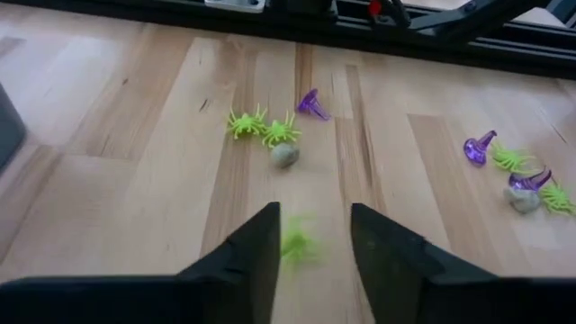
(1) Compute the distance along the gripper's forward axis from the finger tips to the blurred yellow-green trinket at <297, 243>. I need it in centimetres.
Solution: 2.7 centimetres.
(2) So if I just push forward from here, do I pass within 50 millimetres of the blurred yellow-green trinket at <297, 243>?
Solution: Yes.
